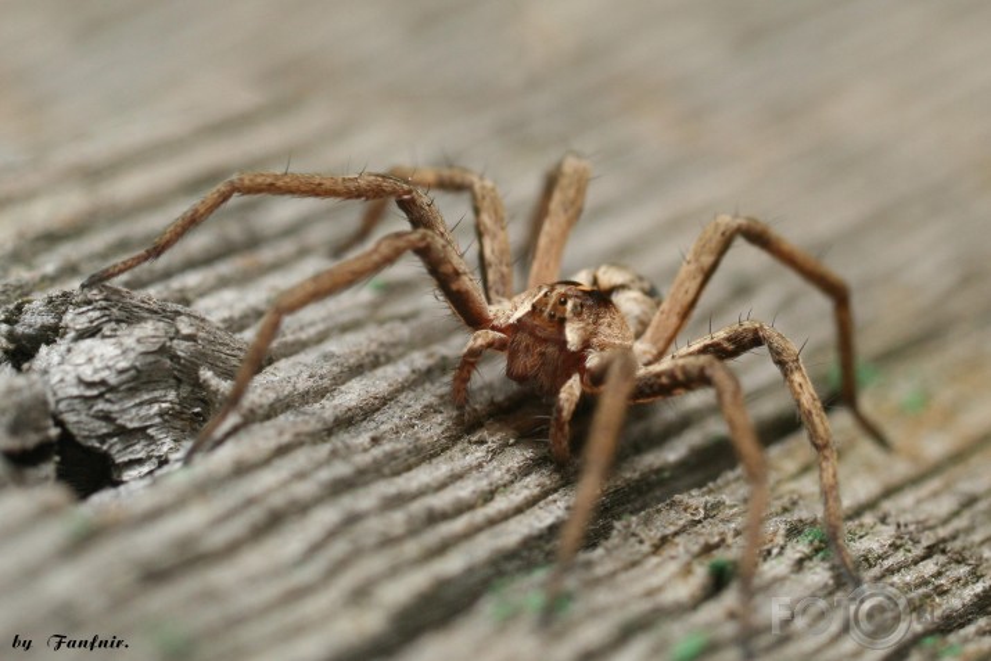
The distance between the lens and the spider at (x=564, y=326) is 55 mm.
